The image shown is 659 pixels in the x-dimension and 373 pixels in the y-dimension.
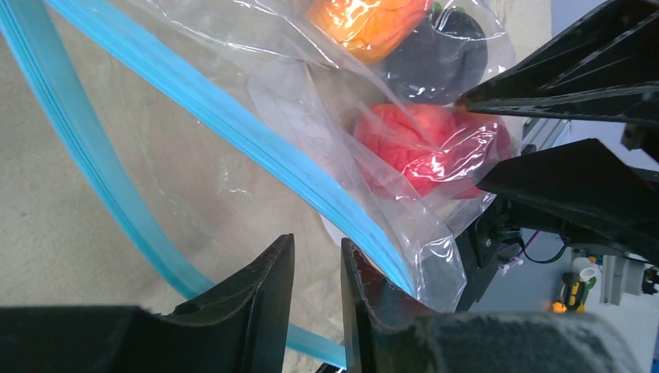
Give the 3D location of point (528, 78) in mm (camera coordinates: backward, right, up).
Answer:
(-170, 99, 56)

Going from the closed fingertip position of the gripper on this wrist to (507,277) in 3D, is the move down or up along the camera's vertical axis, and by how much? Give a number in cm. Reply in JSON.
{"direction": "down", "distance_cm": 10.2}

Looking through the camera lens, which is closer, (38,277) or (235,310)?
(235,310)

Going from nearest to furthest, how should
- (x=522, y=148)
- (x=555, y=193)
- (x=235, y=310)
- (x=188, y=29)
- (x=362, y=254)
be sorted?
(x=235, y=310) → (x=362, y=254) → (x=188, y=29) → (x=555, y=193) → (x=522, y=148)

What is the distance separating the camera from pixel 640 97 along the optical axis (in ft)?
0.447

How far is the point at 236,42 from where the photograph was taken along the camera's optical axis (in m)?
0.165

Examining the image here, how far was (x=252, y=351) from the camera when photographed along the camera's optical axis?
7.2 centimetres

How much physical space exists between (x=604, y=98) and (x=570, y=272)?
726mm

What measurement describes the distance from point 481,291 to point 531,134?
0.800 feet

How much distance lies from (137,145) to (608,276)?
4.739 ft

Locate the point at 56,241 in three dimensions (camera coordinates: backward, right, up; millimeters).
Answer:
(-129, -108, -21)

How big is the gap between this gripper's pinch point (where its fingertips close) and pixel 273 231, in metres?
0.059

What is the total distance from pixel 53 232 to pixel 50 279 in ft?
0.061

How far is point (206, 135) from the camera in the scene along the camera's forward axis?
0.164 meters

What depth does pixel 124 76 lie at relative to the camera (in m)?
0.138

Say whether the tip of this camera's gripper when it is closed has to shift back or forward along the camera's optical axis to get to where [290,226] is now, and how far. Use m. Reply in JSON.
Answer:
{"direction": "forward", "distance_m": 0.059}

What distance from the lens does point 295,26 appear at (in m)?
0.176

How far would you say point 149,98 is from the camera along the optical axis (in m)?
0.145

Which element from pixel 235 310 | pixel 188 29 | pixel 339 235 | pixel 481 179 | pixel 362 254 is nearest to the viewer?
pixel 235 310

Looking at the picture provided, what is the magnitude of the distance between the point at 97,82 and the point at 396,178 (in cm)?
15.0

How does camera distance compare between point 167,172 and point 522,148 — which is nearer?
point 167,172

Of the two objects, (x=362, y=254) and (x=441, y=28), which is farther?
(x=441, y=28)

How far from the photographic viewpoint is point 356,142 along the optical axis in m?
0.212

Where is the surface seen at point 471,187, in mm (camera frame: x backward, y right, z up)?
(-216, 89, 0)

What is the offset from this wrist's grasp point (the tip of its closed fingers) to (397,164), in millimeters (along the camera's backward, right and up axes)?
(-47, 44, 38)

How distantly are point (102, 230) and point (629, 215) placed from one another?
24.1 centimetres

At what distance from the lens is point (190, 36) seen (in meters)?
0.151
